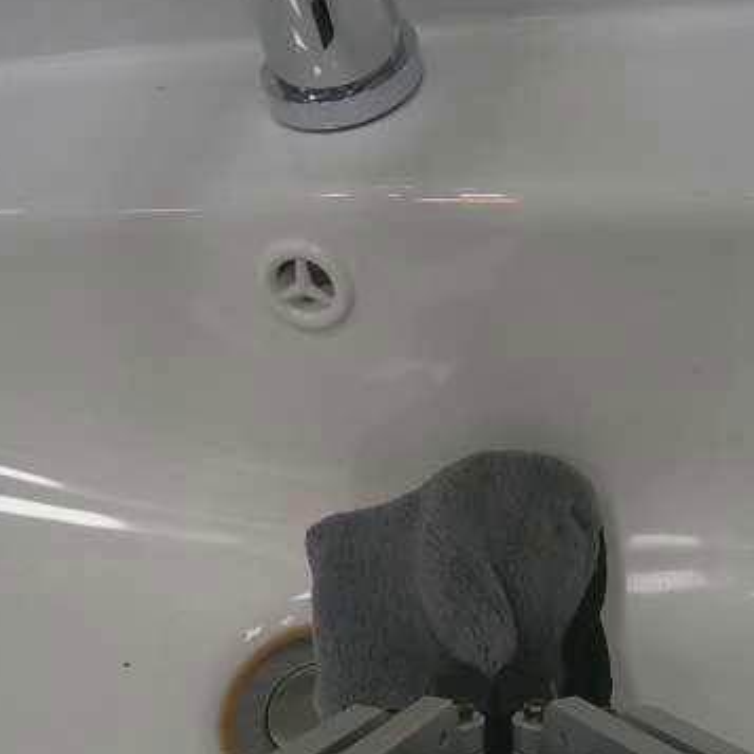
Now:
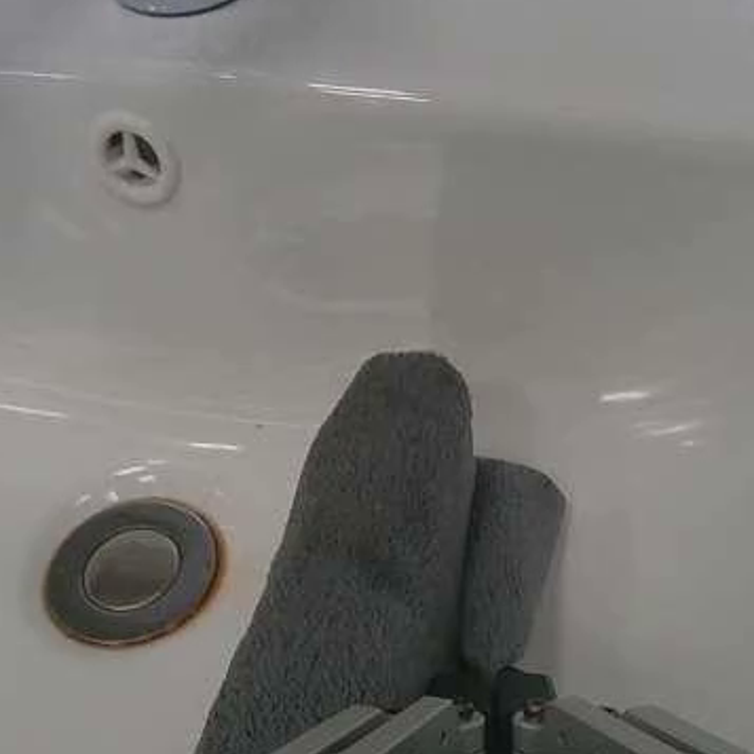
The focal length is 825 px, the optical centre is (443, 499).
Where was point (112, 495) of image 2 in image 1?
[284, 622]
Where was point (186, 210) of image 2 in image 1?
[358, 331]
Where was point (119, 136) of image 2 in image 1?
[291, 263]
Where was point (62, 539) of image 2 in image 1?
[236, 672]
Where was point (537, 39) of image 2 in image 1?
[737, 115]
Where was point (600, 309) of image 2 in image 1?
out of view
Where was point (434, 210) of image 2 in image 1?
[632, 313]
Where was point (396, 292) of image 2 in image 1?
[586, 400]
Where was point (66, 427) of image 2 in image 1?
[234, 553]
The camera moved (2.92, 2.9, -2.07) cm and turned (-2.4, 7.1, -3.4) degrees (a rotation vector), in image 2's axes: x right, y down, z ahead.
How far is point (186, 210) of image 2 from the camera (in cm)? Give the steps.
In image 1: (358, 331)
Lens distortion: small
With the camera's turn undone = (358, 331) rotated by (2.4, -7.1, 3.4) degrees = (263, 283)
Shift in x = 263 - 186 = 77 px
Pixels from centre = 263 - 443 = -180 px
Depth = (focal length × move right - pixels from centre × move ahead) / shift = (825 × 2.92 - (-180) × (-2.07)) / 77 = (2409 - 372.6) / 77 = 2036.4 / 77 = 26.4 cm
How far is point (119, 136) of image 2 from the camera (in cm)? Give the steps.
In image 1: (291, 263)
Lens distortion: small
With the camera's turn undone = (291, 263) rotated by (2.4, -7.1, 3.4) degrees = (196, 205)
Shift in x = 196 - 119 = 77 px
Pixels from centre = 196 - 443 = -247 px
Depth = (focal length × move right - pixels from centre × move ahead) / shift = (825 × 2.92 - (-247) × (-2.07)) / 77 = (2409 - 511.29) / 77 = 1897.71 / 77 = 24.6 cm
